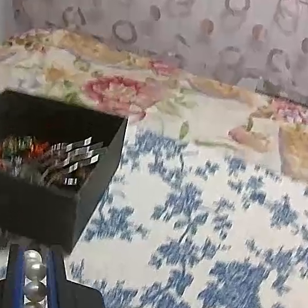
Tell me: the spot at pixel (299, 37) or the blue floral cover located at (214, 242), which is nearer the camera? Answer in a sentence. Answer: Weighing the spot at pixel (299, 37) against the blue floral cover located at (214, 242) for camera distance, the nearer is the blue floral cover located at (214, 242).
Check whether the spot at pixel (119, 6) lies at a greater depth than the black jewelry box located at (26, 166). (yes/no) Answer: Yes.
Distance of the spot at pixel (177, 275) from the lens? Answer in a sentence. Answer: The spot at pixel (177, 275) appears at a camera distance of 264 mm.
